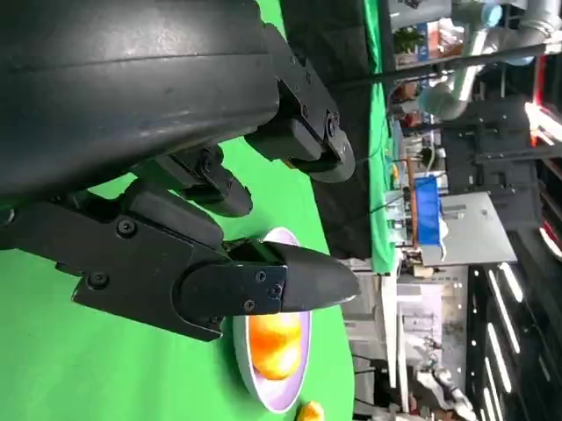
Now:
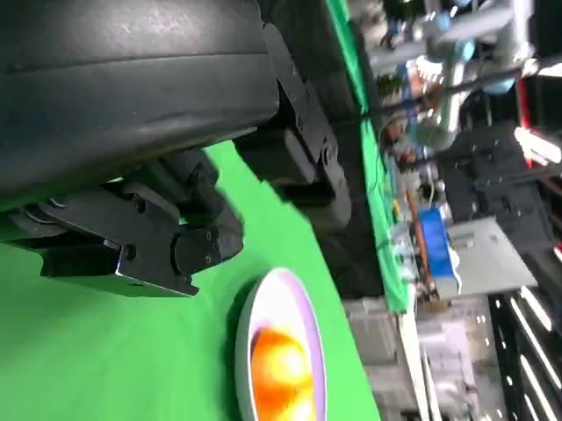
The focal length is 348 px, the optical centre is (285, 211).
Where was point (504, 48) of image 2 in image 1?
[531, 18]
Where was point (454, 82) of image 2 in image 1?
[473, 52]
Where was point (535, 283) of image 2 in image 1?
[514, 259]
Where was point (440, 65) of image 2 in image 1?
[462, 28]
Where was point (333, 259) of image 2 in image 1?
[327, 216]
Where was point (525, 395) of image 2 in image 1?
[486, 357]
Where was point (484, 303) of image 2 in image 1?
[463, 272]
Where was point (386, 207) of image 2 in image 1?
[386, 171]
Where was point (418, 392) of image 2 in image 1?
[389, 345]
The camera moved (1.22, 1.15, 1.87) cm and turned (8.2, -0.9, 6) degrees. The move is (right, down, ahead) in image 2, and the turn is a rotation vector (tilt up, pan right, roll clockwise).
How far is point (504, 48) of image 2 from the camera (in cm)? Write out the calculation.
In image 1: (531, 18)
Lens distortion: small
With the camera's turn undone = (531, 18) rotated by (-8.2, 0.9, -6) degrees = (504, 54)
Parallax in y = 54 - 48 = 6 px, too small to triangulate
Depth: about 153.1 cm
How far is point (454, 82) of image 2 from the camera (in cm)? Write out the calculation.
In image 1: (473, 52)
Lens distortion: small
With the camera's turn undone = (473, 52) rotated by (-8.2, 0.9, -6) degrees = (455, 90)
Parallax in y = 90 - 82 = 8 px, too small to triangulate
Depth: about 144.1 cm
